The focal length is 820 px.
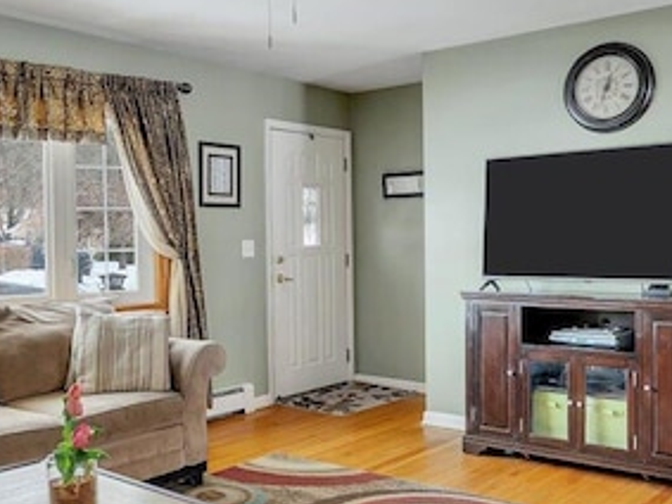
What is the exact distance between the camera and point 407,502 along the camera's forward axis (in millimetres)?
3778

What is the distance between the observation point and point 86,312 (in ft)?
13.9

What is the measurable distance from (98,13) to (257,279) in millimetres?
2244

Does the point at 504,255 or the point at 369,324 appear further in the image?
the point at 369,324

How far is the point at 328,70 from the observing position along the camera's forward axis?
5.84 m

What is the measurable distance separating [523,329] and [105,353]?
7.25 feet

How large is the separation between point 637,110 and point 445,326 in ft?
5.76

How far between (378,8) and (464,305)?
1844 mm

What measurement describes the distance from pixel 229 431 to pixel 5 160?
2143mm

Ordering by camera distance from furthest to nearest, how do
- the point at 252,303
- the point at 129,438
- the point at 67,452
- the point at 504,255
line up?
1. the point at 252,303
2. the point at 504,255
3. the point at 129,438
4. the point at 67,452

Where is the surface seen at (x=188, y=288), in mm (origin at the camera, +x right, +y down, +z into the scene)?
(-932, 229, 5096)

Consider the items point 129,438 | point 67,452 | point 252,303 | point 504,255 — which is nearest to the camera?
point 67,452

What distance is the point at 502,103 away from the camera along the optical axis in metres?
5.04

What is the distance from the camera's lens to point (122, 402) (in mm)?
3705

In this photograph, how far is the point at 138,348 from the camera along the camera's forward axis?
3.97 meters

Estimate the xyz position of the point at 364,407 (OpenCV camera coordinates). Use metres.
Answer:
(0.19, 1.09, 5.82)

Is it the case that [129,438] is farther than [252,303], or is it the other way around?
[252,303]

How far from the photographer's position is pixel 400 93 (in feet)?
21.3

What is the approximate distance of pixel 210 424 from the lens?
17.5 feet

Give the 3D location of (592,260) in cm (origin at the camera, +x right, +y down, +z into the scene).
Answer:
(134, 4, 443)

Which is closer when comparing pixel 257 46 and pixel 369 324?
pixel 257 46

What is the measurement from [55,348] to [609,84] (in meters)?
3.30

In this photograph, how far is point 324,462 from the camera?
174 inches
